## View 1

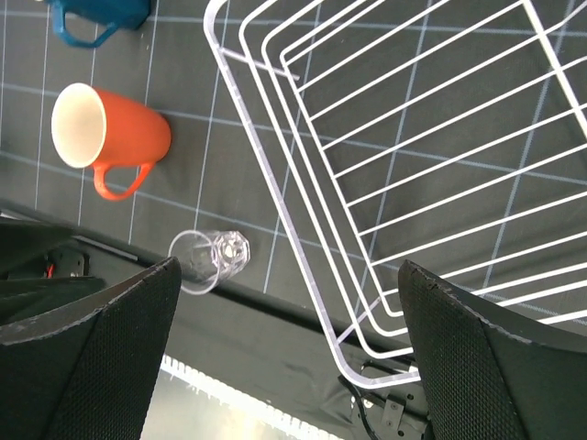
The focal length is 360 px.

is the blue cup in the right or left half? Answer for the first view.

left

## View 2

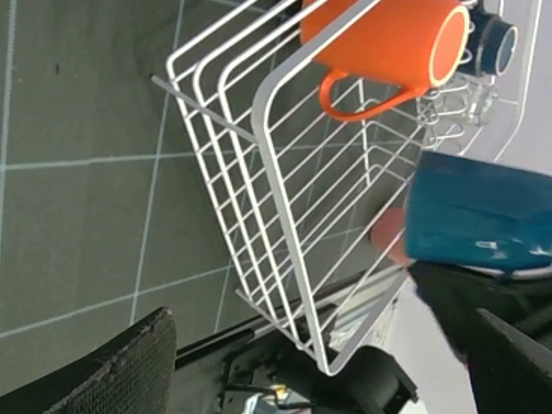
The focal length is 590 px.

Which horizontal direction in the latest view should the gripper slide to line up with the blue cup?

right

